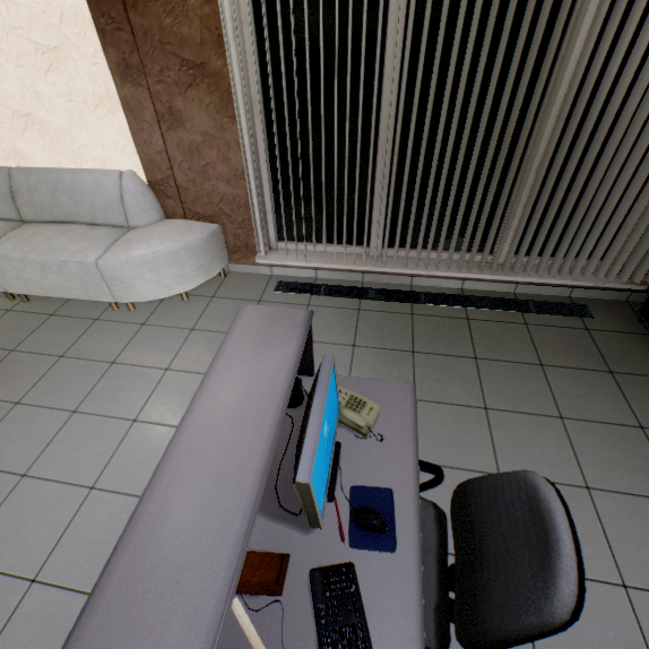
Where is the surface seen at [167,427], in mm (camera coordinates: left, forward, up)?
(1124, 2547, -741)

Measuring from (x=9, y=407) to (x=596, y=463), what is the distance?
4155mm

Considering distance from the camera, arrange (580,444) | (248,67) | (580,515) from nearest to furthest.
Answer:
(580,515), (580,444), (248,67)

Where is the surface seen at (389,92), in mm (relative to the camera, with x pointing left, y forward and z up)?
(-464, 2640, 1674)

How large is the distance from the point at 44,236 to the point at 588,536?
478 centimetres

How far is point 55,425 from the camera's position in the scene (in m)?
2.57

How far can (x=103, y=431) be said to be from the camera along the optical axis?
2.53 meters

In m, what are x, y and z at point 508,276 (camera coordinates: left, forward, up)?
(-1.73, 3.48, 0.45)

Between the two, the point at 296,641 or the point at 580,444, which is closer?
the point at 296,641

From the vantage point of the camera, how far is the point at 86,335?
3290mm

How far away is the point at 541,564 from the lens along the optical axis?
1.01 meters

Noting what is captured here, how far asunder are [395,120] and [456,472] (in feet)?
8.94

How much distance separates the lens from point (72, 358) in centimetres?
307

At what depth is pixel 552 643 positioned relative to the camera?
5.53 feet

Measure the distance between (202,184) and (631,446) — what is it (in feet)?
13.0

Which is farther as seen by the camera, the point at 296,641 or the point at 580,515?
the point at 580,515

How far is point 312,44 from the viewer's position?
2.77m

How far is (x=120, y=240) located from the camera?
132 inches

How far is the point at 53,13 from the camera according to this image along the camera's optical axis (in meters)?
2.72

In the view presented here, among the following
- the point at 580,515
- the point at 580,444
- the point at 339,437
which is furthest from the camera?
the point at 580,444

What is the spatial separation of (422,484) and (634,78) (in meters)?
3.17

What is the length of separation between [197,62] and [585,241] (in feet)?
11.5

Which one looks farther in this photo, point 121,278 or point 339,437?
point 121,278
